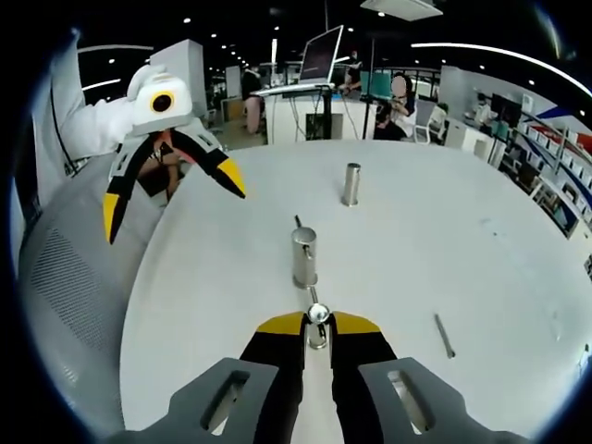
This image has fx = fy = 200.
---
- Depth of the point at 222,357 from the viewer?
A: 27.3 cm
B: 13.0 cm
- B
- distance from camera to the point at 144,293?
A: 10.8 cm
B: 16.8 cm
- B
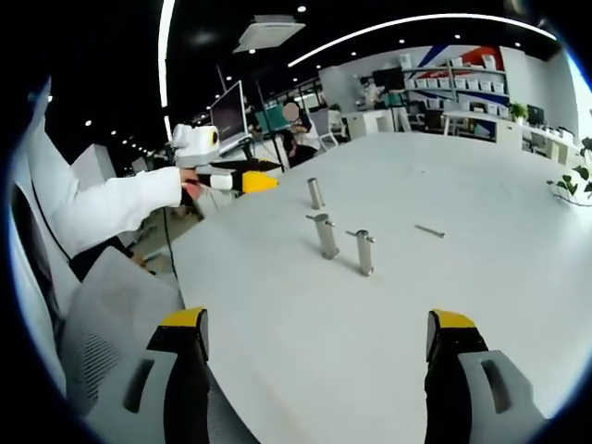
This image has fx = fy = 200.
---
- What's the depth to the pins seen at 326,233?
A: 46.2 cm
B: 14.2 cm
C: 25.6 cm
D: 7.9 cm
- C
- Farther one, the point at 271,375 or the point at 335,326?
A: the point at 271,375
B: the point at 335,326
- B
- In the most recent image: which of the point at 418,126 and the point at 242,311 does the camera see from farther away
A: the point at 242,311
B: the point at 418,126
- B
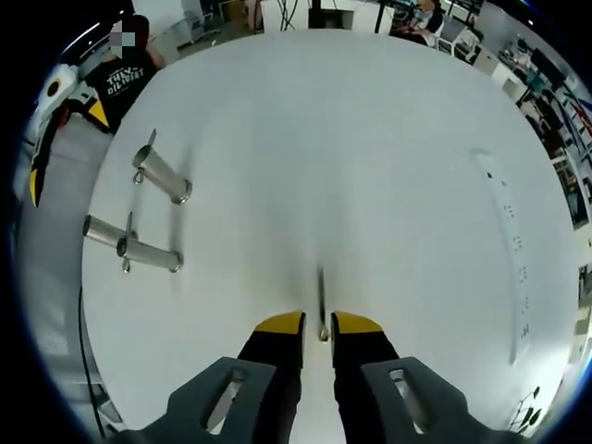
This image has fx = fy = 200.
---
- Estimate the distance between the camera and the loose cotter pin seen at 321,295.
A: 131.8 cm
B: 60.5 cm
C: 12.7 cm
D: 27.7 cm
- C
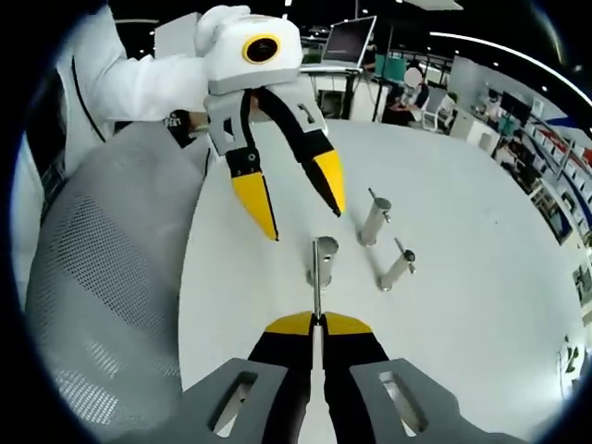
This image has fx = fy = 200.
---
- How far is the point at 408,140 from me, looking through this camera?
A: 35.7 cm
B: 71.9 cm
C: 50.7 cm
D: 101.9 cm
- C
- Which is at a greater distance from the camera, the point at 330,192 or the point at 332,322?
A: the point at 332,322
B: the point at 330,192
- B
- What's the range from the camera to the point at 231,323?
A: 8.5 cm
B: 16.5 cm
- B
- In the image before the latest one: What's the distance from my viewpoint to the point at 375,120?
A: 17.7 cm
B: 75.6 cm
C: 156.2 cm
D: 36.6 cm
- A
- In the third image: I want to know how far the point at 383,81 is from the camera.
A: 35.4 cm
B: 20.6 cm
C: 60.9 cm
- B
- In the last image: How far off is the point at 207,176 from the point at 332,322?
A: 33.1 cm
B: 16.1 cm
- A
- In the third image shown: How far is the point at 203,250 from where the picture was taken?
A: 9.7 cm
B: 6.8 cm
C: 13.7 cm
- C
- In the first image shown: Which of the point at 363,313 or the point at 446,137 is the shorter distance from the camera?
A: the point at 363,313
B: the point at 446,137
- A
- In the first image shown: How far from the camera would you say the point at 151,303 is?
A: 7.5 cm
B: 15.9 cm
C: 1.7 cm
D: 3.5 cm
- B
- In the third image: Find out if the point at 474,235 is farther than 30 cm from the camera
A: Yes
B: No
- B
